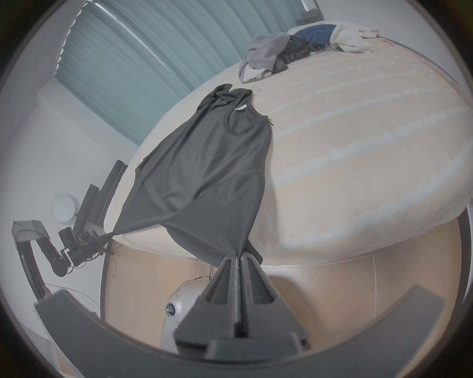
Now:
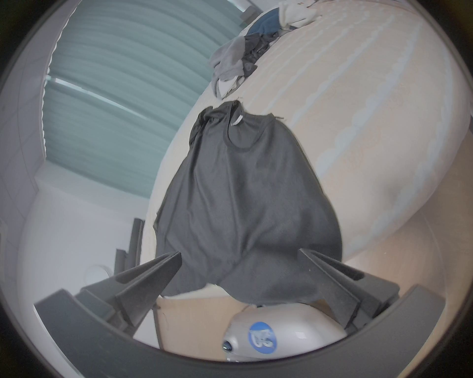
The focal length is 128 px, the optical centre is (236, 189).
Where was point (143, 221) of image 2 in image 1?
[125, 166]
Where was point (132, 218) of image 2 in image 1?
[116, 159]
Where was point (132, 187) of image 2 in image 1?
[127, 129]
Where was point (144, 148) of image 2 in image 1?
[153, 95]
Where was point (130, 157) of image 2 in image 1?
[137, 99]
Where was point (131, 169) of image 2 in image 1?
[133, 111]
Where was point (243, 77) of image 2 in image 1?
[270, 72]
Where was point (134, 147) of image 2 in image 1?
[144, 90]
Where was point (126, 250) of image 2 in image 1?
[99, 188]
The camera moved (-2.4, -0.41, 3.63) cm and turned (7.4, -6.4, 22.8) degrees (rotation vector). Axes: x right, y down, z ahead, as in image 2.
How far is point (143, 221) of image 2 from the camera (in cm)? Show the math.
Same point in image 1: (125, 166)
Lens distortion: too large to triangulate
Depth: about 205.5 cm
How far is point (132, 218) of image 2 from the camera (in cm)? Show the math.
Same point in image 1: (116, 159)
Lens distortion: too large to triangulate
Depth: about 200.3 cm
